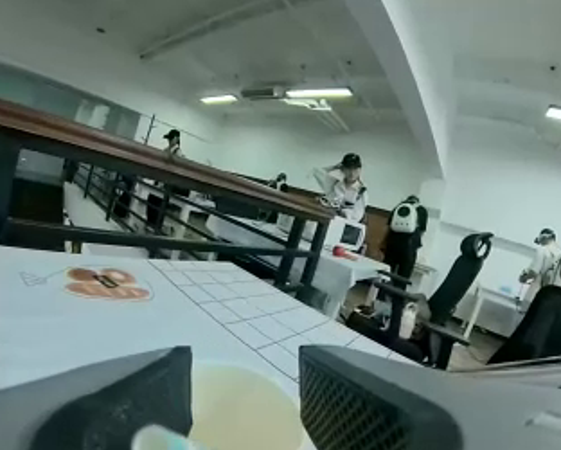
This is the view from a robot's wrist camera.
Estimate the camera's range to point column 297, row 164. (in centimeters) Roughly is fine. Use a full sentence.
The depth of point column 297, row 164 is 437 cm.
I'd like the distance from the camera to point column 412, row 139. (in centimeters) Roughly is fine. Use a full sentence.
From where the picture was taken, point column 412, row 139 is about 380 cm away.
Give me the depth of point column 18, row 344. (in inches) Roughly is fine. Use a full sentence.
Point column 18, row 344 lies at roughly 7 in from the camera.
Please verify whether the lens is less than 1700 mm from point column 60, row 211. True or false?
False.
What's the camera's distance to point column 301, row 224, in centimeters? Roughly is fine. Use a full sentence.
The distance from the camera to point column 301, row 224 is 133 cm.
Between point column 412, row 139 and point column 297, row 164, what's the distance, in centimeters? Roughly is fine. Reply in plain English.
Straight-line distance, point column 412, row 139 to point column 297, row 164: 179 cm.
